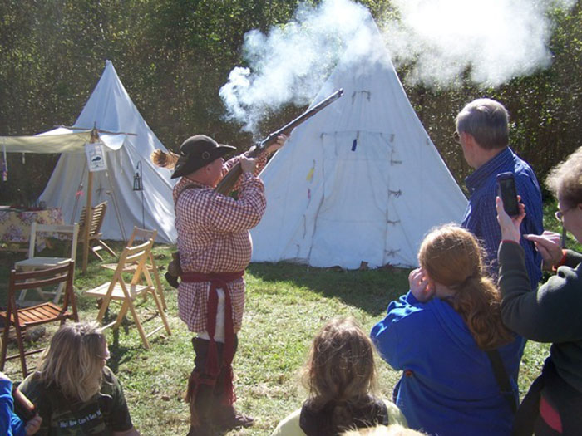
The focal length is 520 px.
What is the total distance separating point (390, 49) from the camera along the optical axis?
1080 centimetres

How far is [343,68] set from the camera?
28.2 feet

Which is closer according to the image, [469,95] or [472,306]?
[472,306]

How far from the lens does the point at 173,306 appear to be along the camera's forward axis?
616 centimetres

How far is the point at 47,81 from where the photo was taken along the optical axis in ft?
54.6

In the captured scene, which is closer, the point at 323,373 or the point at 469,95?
the point at 323,373

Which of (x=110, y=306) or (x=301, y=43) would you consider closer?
(x=110, y=306)

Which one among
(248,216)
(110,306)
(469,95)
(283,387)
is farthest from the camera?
(469,95)

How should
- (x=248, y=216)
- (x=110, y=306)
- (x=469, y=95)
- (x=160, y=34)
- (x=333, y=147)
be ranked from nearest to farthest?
(x=248, y=216), (x=110, y=306), (x=333, y=147), (x=469, y=95), (x=160, y=34)

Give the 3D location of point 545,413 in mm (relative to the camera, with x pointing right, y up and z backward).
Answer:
(822, -630, -1683)

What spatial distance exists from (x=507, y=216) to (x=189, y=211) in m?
1.71

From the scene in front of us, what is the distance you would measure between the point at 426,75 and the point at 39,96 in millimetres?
11833

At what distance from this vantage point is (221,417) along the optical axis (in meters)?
3.40

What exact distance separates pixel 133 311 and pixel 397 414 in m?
3.47

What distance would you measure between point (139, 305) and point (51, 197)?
6.04 meters

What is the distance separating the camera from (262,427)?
11.3 ft

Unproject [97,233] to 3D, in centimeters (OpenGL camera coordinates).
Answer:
(-312, -26, -844)

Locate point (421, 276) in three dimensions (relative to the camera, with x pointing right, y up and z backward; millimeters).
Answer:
(502, -226, -1999)

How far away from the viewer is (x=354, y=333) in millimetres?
1787

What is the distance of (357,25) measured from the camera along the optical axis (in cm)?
829

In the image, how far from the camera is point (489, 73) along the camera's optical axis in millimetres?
9469

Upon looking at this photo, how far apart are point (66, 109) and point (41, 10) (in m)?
3.25

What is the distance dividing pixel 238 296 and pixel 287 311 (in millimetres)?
2691
